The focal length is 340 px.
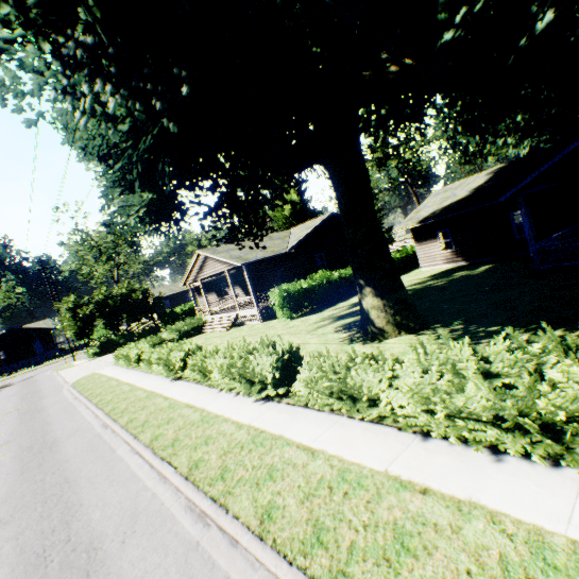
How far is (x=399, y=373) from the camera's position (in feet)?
22.8

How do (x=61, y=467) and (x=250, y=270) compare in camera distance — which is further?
(x=250, y=270)

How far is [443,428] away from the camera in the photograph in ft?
18.8

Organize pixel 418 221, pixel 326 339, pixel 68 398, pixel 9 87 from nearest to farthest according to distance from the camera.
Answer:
1. pixel 9 87
2. pixel 326 339
3. pixel 68 398
4. pixel 418 221

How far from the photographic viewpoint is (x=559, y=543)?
3603 mm

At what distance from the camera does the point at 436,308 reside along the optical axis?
14.5 meters

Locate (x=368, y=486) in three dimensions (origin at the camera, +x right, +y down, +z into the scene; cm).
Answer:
(117, 295, 518)

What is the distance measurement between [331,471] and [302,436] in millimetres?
1481

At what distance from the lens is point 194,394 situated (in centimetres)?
1215

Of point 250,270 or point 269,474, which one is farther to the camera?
point 250,270

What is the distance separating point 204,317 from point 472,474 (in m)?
27.3

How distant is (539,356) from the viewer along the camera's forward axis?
5.35 m

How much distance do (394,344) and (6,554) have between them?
10.7m

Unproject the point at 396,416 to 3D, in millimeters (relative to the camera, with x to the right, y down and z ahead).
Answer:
(1973, 2349, 6371)

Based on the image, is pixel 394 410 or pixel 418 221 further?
pixel 418 221

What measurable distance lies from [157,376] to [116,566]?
12414mm

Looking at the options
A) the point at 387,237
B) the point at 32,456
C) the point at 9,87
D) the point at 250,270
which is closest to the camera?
the point at 9,87

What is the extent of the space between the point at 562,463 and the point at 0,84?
1264 cm

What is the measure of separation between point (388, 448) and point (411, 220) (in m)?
22.7

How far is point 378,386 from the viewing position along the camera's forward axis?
23.5ft

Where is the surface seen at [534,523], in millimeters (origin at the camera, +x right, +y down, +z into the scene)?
(2717, 2590, 3895)

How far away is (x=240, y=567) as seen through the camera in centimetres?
452

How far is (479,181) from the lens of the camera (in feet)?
80.1
